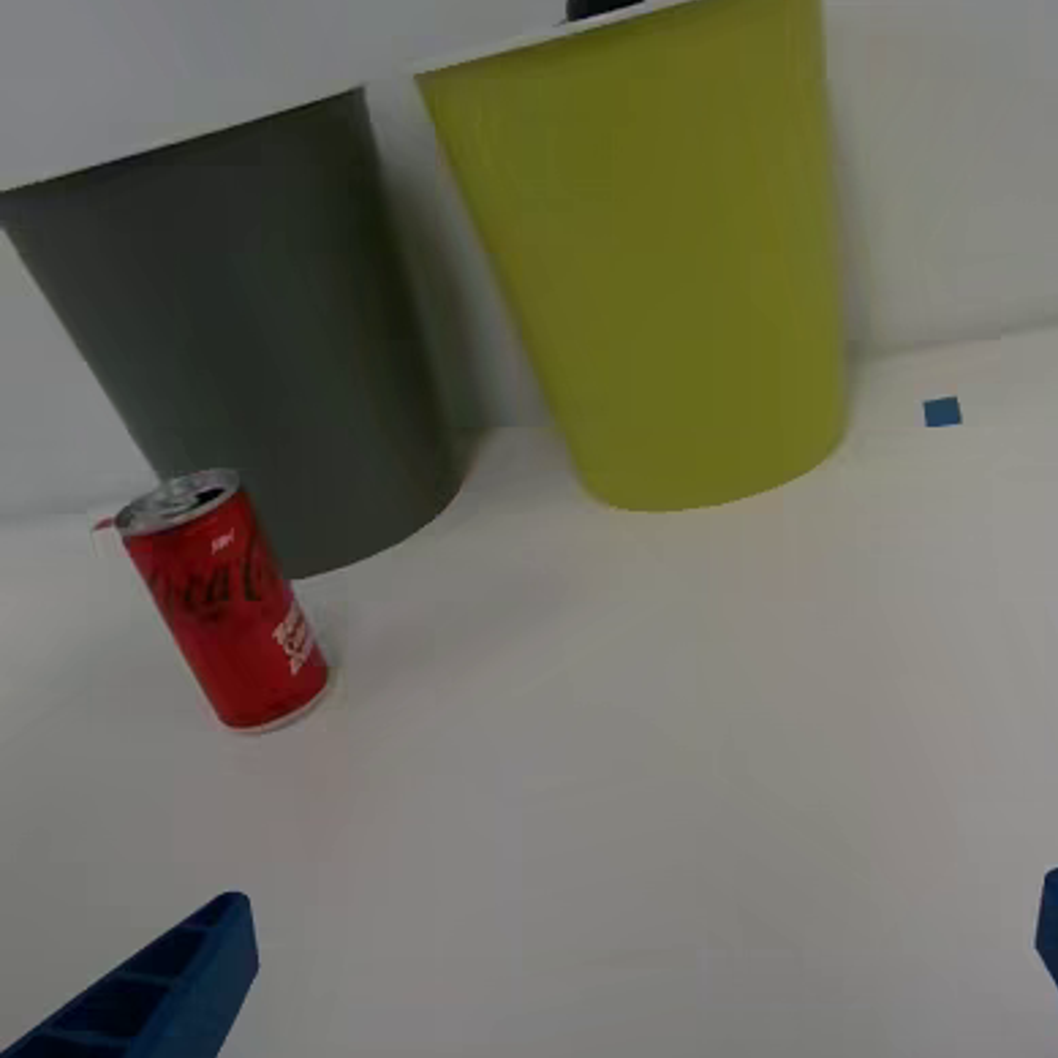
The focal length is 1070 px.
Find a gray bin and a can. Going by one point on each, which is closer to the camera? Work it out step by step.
Gray bin: pixel (257, 330), depth ≈ 51.9 cm
Can: pixel (229, 605), depth ≈ 43.1 cm
Depths: 43.1 < 51.9
Closer: can
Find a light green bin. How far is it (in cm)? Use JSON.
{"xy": [670, 232], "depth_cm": 47.5}
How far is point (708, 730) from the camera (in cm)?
39.1
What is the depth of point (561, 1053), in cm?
28.5
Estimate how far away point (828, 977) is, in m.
0.28
